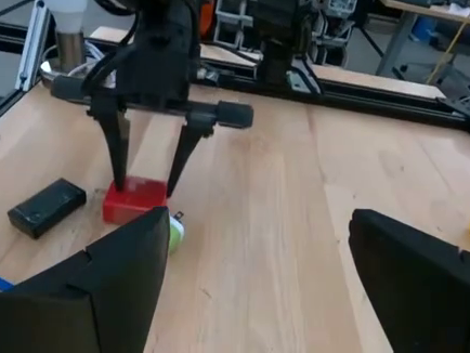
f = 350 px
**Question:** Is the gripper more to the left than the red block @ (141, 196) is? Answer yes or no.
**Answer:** No

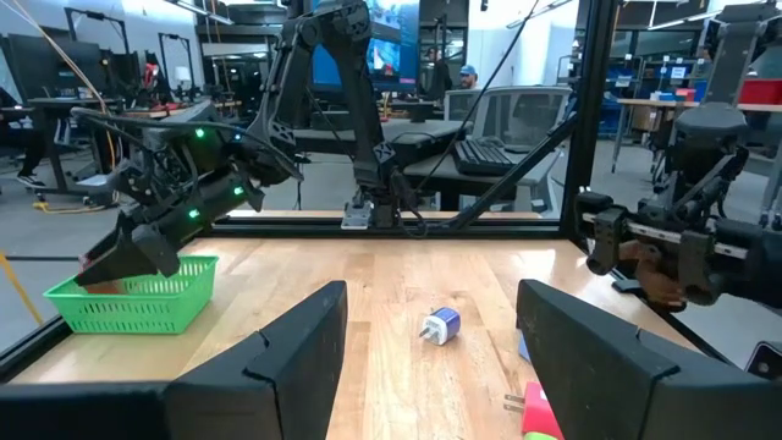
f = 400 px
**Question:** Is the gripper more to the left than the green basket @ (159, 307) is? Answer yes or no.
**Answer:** No

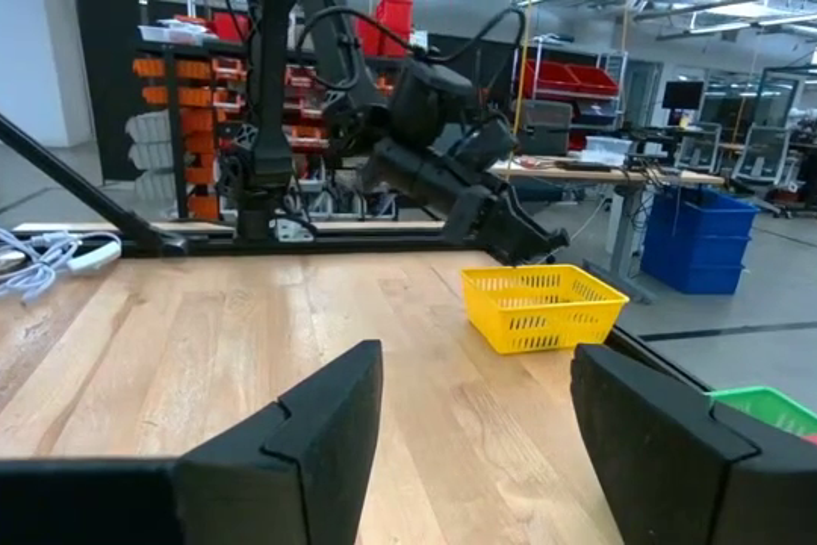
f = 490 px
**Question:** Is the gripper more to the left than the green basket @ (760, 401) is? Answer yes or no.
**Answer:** Yes

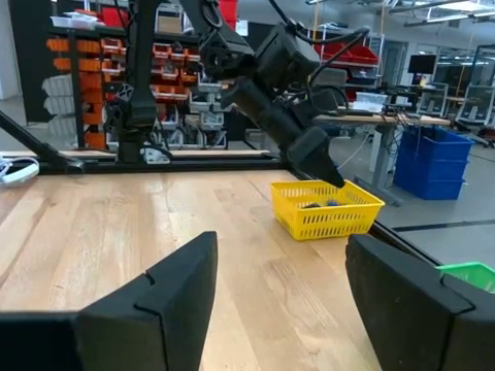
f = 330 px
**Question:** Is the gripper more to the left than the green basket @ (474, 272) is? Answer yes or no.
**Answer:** Yes

